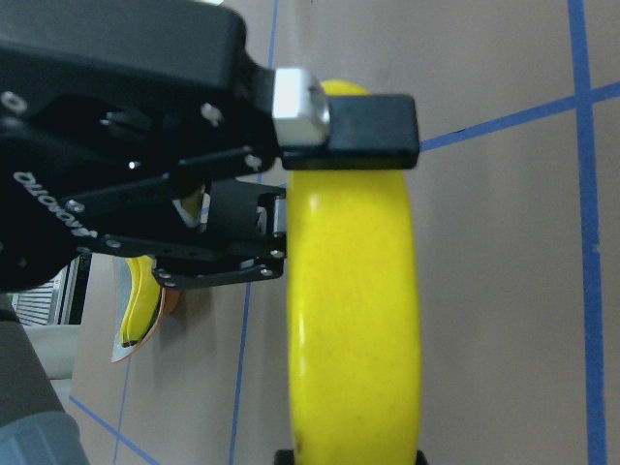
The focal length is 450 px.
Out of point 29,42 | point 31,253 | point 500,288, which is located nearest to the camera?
point 29,42

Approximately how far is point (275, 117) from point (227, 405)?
0.529 m

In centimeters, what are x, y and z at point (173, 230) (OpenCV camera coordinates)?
(-5.6, 0.0, 18.2)

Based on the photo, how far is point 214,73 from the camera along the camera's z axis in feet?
0.353

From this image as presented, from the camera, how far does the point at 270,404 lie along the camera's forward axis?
506mm

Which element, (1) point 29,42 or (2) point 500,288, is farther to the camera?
(2) point 500,288

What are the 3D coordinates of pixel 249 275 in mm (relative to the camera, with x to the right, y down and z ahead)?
(-29, 21, 212)

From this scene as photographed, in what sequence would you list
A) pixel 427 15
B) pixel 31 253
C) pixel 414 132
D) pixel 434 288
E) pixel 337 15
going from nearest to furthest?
pixel 414 132 < pixel 31 253 < pixel 434 288 < pixel 427 15 < pixel 337 15

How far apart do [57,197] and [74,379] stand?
1.166 metres

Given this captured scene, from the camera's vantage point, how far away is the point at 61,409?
0.272m

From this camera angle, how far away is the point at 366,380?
117mm

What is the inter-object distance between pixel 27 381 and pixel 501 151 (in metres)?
0.356

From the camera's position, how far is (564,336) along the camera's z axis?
28.6 centimetres

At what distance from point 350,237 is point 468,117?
0.949 ft

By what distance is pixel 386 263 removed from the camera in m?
0.124

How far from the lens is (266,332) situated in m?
0.536

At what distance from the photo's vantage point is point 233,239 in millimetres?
192

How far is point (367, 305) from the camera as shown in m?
0.121

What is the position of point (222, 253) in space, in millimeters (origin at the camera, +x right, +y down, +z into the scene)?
(-38, 10, 193)

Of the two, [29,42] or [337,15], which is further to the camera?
[337,15]

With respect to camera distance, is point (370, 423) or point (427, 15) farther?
point (427, 15)

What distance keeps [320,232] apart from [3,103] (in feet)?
0.301

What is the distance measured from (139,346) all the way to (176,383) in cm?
8.2
